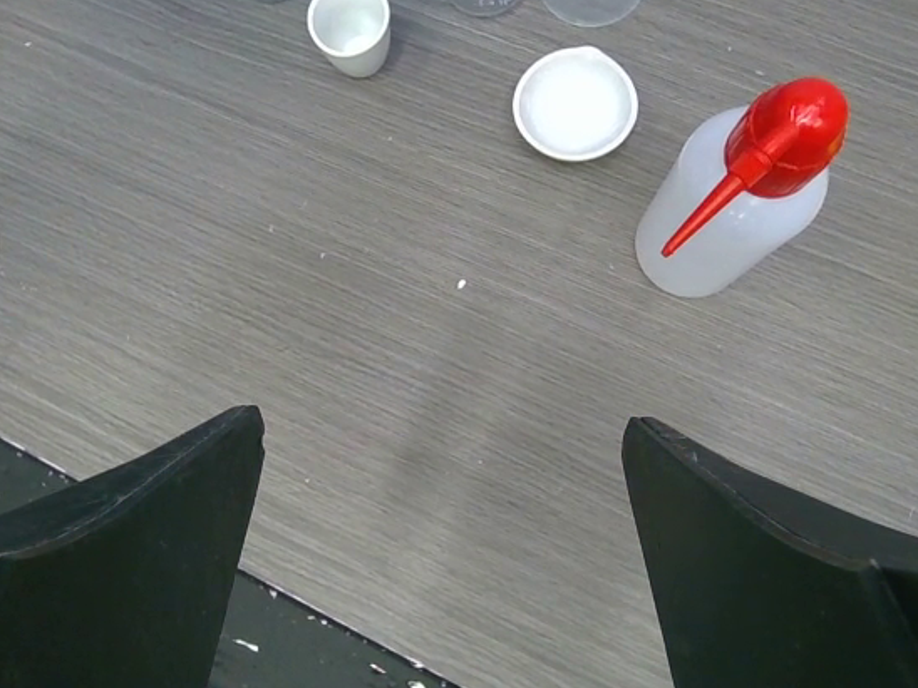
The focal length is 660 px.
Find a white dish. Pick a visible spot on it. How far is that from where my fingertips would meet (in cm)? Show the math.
Where the fingertips would meet: at (439, 435), depth ≈ 14.9 cm
White dish: at (577, 101), depth ≈ 35.8 cm
Ahead = object depth - fingertip depth = 35.8 - 14.9 = 20.9 cm
Right of the fingertips ≈ 7.2 cm
Down from the fingertips ≈ -15.8 cm
Total distance = √(ahead² + right² + down²) = √(20.9² + 7.2² + (-15.8)²) = 27.2 cm
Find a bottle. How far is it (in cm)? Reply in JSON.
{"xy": [744, 148], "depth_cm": 22.8}
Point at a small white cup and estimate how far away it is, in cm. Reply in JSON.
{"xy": [350, 5], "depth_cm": 36.0}
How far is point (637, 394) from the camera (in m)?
0.345
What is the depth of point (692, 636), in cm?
10.8
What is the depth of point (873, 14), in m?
0.366
